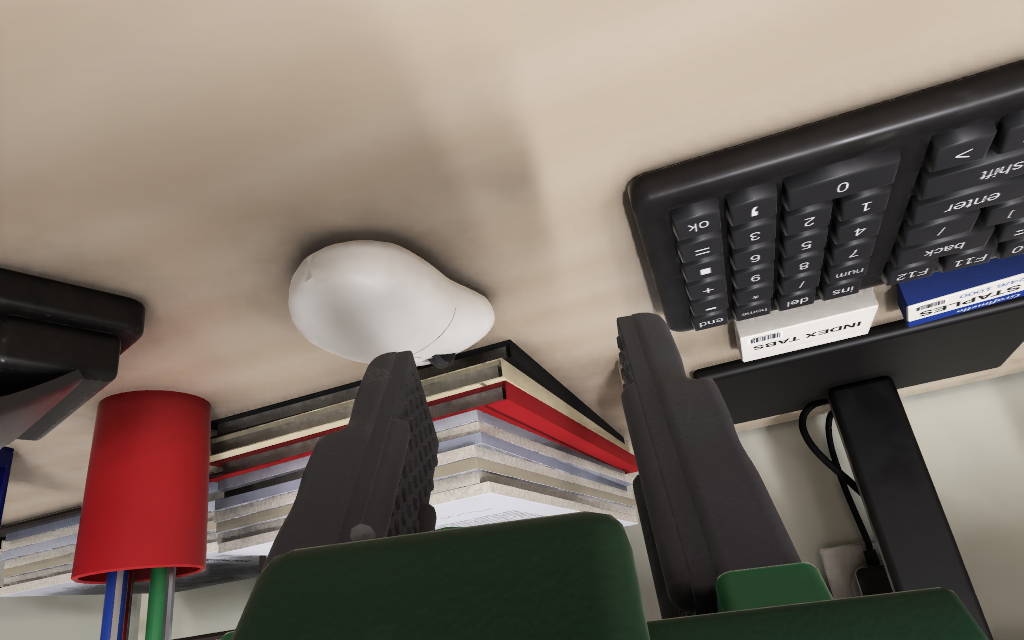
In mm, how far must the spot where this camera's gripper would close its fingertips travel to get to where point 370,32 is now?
107

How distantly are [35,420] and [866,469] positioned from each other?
0.541 metres

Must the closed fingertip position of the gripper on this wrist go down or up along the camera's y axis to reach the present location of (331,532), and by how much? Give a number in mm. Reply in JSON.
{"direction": "down", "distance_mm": 18}

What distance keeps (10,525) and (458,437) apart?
1.787ft

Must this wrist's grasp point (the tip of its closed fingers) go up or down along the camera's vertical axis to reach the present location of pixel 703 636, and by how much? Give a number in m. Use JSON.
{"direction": "down", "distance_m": 0.017}

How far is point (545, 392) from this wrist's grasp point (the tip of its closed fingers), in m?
0.297

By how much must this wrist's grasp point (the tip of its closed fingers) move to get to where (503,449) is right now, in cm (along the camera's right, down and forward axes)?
(-0.8, 6.5, 25.1)

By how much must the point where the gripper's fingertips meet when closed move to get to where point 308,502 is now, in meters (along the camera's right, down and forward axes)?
(-0.037, 0.016, -0.047)

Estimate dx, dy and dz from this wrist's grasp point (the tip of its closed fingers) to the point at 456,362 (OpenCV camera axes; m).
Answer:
(-0.037, 0.011, 0.256)

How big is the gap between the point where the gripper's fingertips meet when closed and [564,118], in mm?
109

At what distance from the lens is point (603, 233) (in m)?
0.299

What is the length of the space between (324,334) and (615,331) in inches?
7.61

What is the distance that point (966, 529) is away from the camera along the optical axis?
2.048 feet

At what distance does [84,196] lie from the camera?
0.230 meters

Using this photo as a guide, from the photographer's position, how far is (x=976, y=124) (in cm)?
23.6

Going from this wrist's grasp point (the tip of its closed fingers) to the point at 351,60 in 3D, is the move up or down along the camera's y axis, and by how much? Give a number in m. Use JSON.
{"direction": "up", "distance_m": 0.090}

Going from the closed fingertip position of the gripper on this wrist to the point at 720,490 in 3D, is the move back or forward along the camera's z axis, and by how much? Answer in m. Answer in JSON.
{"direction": "back", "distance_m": 0.062}

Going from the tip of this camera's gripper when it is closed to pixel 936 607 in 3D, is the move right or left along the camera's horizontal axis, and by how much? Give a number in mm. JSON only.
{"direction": "right", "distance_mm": 39}

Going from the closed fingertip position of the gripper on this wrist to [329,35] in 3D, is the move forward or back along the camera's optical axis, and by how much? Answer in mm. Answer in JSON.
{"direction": "forward", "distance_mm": 25}

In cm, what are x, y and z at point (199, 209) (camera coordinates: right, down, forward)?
(-11.5, -4.1, 24.5)
